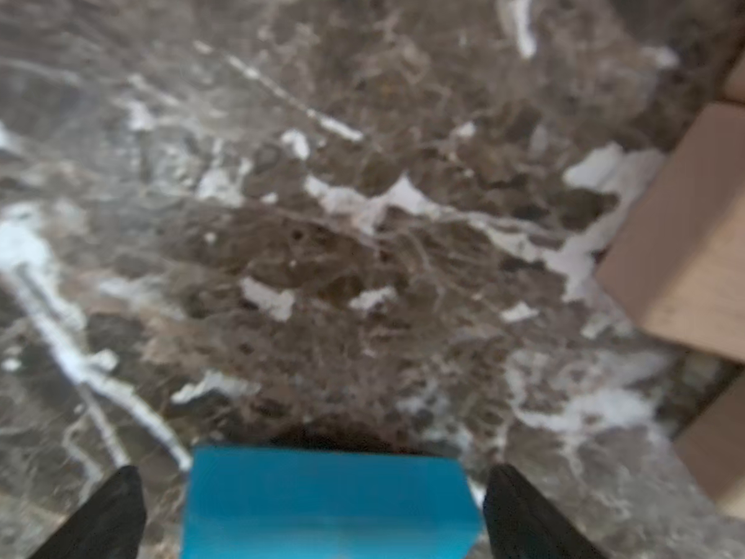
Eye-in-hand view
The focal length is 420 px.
the blue block @ (322,523) from gripper fingertips = 0.5 in
